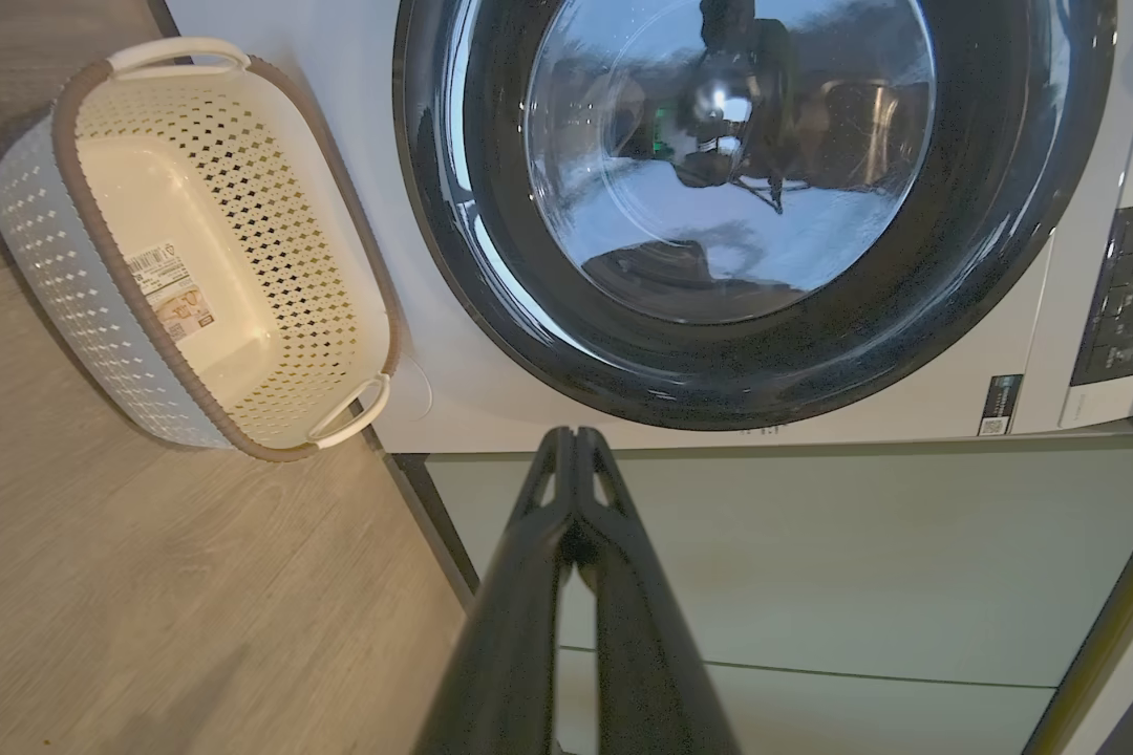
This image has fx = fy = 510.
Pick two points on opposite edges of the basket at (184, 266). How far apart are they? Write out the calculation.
True size ≈ 24.7 cm
Opposite edges: (55, 323), (355, 192)
Size in the image = √((355 - 55)² + (323 - 192)²) = 327 px
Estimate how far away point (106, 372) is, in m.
0.363
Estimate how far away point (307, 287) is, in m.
0.525
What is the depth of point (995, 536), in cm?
49.9
